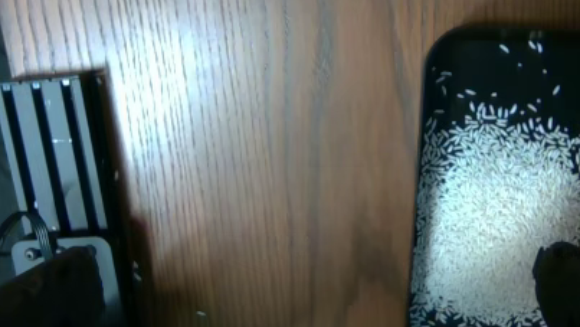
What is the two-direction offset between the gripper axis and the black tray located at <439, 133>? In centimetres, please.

Shift 8.1 centimetres to the right and 7.7 centimetres down.

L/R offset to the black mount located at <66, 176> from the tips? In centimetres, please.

Probably 16.4 centimetres to the left.

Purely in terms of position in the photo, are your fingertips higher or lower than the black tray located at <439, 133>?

In the photo, the fingertips appear lower than the black tray located at <439, 133>.

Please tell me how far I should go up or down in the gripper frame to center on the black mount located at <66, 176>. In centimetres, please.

It's 10.6 centimetres down.

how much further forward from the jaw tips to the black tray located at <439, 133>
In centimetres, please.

19.2 centimetres in the pointing direction.

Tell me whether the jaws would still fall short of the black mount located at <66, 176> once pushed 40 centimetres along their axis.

No.

